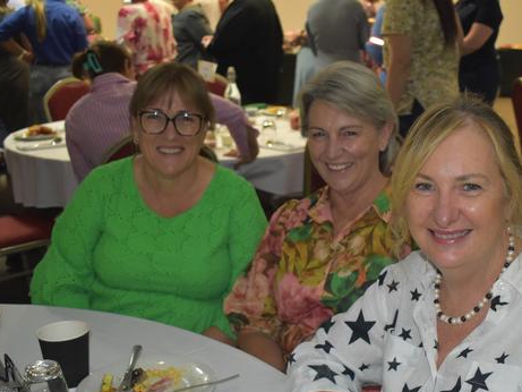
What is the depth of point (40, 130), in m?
4.39
